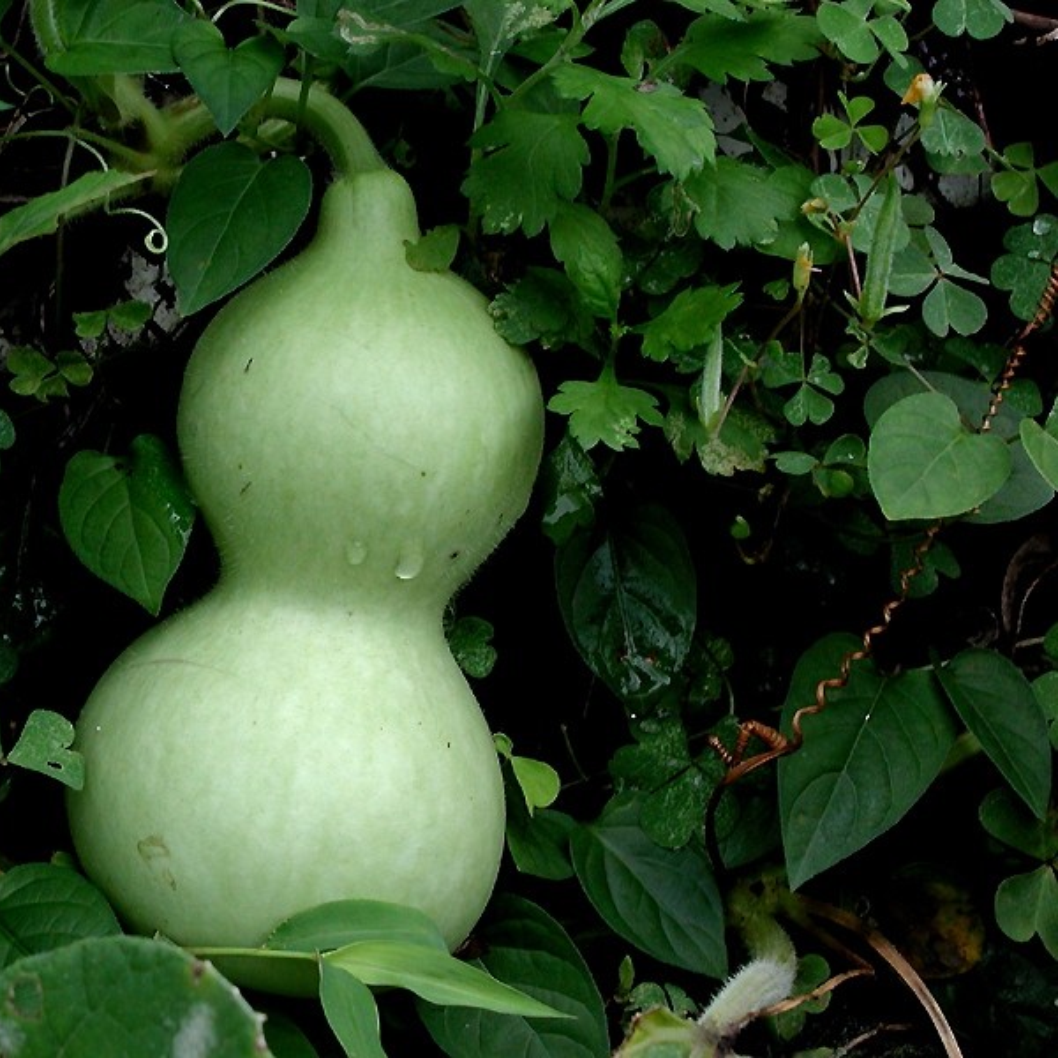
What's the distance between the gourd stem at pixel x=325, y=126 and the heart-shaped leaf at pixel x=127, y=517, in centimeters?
10.5 centimeters

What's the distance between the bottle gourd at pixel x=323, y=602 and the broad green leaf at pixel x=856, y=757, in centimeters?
13.4 centimeters

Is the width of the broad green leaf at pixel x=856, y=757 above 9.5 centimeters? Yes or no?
no

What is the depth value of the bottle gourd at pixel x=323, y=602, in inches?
22.3 inches

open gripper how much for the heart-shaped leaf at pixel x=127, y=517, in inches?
1.2 inches

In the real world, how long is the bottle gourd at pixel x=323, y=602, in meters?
0.180 meters

